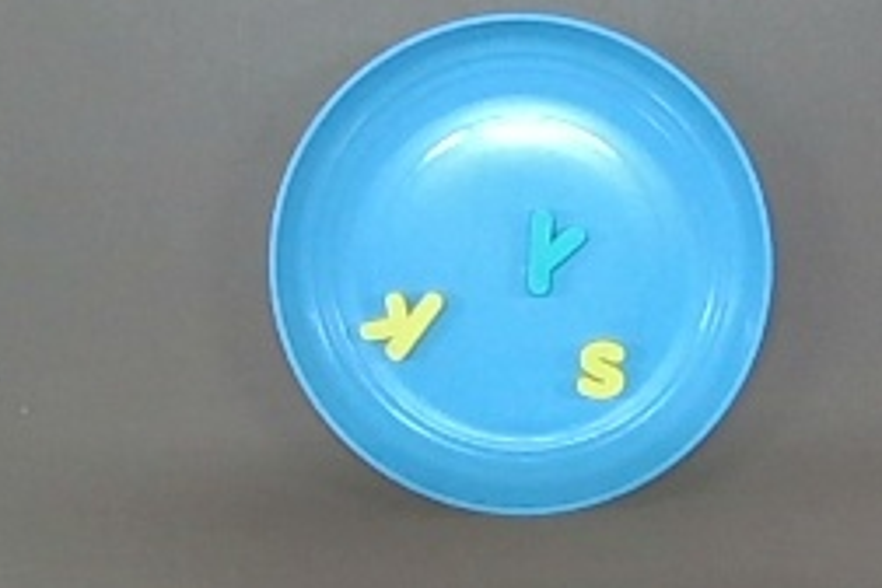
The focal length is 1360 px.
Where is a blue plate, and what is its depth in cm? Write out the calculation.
Pixel: (519, 215)
Endpoints: (271, 264), (771, 264)
Size in the image = 771 − 271 = 500 px
Physical size ≈ 19.8 cm
Depth = focal length × physical size ÷ size in the image = 1360 × 19.8 ÷ 500 = 53.9 cm
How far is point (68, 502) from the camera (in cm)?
57.6
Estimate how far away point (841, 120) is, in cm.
55.2
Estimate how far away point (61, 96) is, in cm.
54.7
